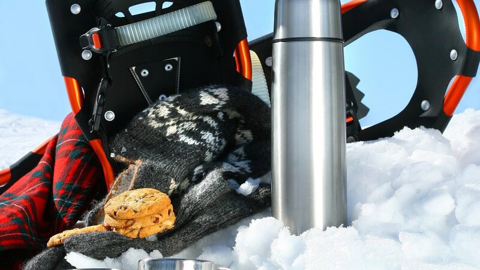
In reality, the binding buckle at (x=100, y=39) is 1.1 in wide.
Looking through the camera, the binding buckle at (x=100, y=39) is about 40.5 in away.
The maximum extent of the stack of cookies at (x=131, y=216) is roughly 5.2 in.
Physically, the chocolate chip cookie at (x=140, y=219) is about 2.6 in in length.
